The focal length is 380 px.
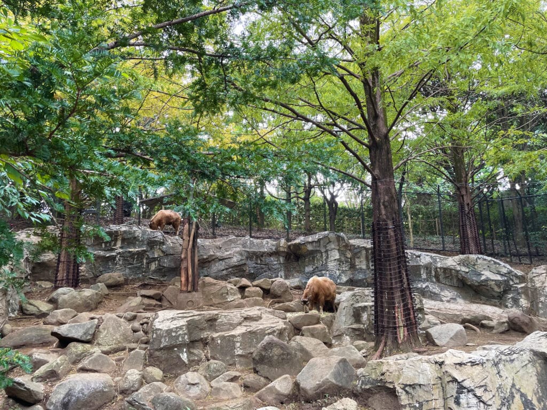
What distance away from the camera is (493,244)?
12758 millimetres

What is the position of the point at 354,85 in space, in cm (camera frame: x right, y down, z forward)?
(175, -258, 821)

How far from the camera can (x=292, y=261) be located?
11953mm

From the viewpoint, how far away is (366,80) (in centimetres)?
629

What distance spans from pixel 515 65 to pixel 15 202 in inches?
293

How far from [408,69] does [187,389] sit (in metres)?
5.87

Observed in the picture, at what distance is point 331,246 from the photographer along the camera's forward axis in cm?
1145

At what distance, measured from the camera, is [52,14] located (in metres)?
2.91

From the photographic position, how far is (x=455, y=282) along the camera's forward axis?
32.2 feet

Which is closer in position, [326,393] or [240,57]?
[240,57]

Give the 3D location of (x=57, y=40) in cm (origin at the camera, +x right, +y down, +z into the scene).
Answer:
(-108, -82, 190)

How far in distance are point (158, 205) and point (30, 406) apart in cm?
349

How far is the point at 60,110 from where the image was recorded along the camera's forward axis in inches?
76.6

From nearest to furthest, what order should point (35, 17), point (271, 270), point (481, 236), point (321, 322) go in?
point (35, 17) < point (321, 322) < point (271, 270) < point (481, 236)

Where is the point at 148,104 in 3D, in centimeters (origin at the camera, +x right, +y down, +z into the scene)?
(-348, -281, 1059)

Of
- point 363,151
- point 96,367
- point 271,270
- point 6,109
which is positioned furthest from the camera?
point 271,270

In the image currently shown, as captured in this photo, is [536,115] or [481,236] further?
[481,236]

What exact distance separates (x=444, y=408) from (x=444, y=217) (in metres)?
14.3

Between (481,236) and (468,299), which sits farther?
(481,236)

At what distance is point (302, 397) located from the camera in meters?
4.77

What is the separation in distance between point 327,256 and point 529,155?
580 centimetres

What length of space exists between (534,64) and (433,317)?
15.4 feet

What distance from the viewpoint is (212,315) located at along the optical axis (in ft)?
22.9
